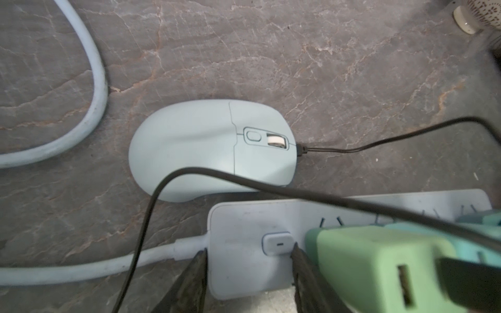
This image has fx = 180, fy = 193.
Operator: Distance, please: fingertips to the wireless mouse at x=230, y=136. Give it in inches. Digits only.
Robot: 2.5
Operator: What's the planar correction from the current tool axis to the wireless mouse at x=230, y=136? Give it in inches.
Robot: 0.4 left, then 2.1 up
